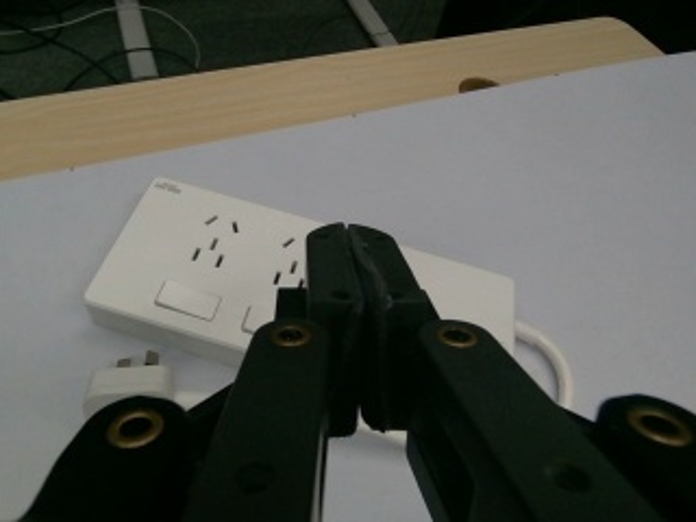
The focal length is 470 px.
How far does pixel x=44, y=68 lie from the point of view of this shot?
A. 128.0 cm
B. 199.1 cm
A
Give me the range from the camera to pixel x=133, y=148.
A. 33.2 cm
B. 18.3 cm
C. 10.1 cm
A
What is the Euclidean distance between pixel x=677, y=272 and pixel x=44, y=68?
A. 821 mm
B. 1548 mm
B
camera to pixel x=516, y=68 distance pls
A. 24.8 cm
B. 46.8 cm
B
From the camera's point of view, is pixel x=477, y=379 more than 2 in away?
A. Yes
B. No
A
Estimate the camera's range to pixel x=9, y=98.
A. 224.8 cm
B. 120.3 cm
B
